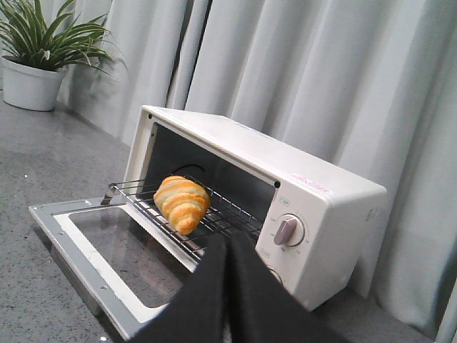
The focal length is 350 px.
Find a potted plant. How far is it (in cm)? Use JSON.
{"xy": [36, 60], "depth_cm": 105.2}
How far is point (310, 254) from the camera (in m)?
0.394
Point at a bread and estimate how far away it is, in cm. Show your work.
Pixel: (183, 202)
Endpoints: (168, 221), (194, 182)
Apparent size = sqrt((194 - 168)^2 + (221 - 182)^2) = 47 px
Actual size ≈ 7.1 cm
Distance = focal length * actual size / apparent size = 350 * 7.1 / 47 = 52.9 cm
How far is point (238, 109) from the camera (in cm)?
77.8
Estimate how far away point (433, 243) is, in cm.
57.9
